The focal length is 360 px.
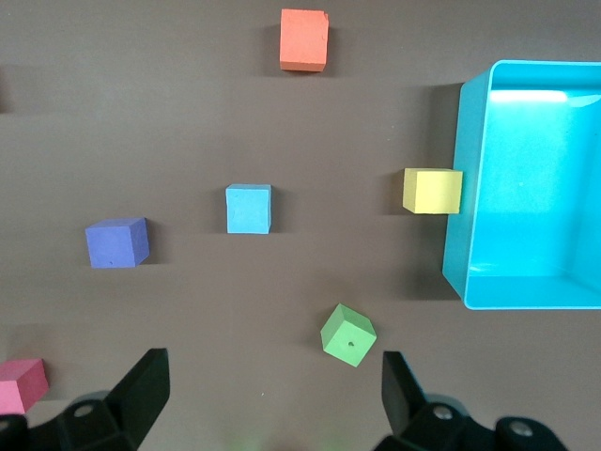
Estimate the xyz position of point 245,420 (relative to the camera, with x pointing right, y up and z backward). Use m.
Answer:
(-0.103, -0.347, -0.648)

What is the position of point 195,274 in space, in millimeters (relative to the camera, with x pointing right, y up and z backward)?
(-172, -77, -584)

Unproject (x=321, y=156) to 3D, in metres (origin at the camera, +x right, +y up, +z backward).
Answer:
(0.028, 0.106, -0.547)

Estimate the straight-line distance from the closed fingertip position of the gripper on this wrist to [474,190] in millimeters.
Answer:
402

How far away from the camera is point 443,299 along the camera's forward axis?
604 mm

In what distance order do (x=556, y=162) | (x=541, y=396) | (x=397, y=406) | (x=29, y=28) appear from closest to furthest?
(x=397, y=406)
(x=29, y=28)
(x=556, y=162)
(x=541, y=396)

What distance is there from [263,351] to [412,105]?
0.461 metres

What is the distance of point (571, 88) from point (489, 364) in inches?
18.16

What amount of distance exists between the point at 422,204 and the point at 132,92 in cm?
44.2

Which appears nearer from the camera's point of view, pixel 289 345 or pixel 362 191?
pixel 362 191

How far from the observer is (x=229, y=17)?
501 mm

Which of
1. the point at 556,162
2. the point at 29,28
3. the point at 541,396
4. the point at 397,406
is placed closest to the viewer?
the point at 397,406

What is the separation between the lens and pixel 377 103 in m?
0.531

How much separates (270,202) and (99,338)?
0.378m

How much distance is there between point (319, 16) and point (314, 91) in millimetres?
101

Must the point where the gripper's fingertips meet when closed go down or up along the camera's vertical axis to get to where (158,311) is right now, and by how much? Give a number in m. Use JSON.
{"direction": "down", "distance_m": 0.079}

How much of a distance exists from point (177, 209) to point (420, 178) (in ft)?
1.190

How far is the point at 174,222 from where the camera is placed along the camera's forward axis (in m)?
0.563

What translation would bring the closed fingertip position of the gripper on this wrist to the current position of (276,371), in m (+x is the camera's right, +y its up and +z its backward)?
(-0.035, -0.190, -0.463)

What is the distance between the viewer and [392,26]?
1.668 ft

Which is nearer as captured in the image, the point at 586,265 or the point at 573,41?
the point at 573,41

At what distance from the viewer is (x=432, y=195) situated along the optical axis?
50.4cm

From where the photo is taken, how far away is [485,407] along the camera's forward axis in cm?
65.4

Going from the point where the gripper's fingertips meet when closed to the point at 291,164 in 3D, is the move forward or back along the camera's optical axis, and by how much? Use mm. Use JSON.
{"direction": "forward", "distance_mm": 385}

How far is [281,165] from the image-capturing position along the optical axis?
54.9cm

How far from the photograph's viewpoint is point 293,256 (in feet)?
1.907
